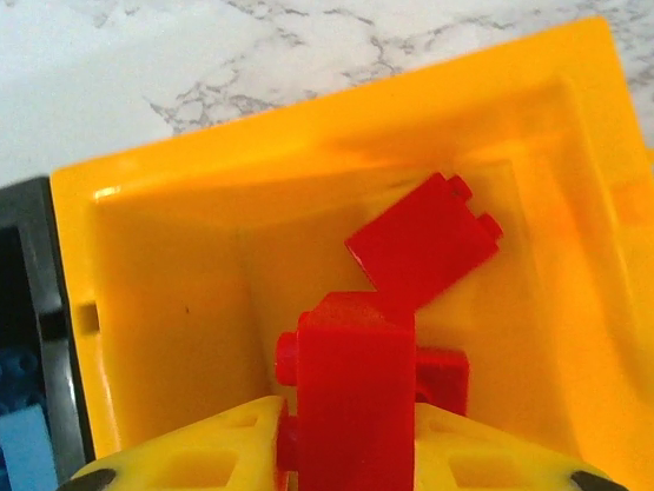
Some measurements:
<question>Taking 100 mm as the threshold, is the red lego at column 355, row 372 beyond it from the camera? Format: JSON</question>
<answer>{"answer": false}</answer>
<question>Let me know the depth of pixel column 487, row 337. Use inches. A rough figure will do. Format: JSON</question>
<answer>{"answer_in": 6}</answer>
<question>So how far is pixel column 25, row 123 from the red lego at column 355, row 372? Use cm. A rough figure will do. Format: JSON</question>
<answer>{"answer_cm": 20}</answer>
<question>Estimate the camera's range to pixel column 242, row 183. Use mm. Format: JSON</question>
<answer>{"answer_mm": 109}</answer>
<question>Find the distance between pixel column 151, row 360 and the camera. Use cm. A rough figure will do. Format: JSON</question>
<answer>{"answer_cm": 11}</answer>
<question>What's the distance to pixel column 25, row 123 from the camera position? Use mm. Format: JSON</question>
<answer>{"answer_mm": 207}</answer>
